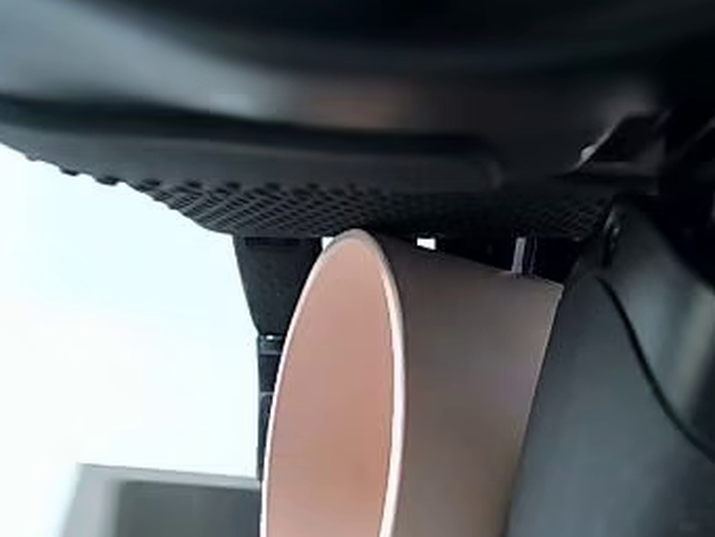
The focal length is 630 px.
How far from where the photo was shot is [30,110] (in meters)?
0.065

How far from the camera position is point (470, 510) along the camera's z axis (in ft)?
0.292

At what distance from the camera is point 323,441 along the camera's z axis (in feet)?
0.494

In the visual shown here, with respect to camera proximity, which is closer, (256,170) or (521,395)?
(256,170)

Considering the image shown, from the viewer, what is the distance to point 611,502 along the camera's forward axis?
0.063 meters

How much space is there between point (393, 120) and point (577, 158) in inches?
0.73

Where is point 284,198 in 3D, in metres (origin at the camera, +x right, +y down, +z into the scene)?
(-0.011, -0.010, 0.099)

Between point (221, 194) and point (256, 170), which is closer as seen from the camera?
point (256, 170)

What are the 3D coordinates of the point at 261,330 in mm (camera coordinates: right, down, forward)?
(-24, 16, 165)

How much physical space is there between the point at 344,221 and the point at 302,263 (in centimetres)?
3.7

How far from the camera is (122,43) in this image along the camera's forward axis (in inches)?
2.19

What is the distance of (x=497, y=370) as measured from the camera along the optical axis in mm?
97

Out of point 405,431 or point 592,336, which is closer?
point 592,336

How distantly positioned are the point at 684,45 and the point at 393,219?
6.5 centimetres

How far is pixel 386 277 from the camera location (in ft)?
0.332

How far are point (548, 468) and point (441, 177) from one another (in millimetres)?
37

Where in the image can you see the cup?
[370, 498]

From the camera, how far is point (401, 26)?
52 millimetres
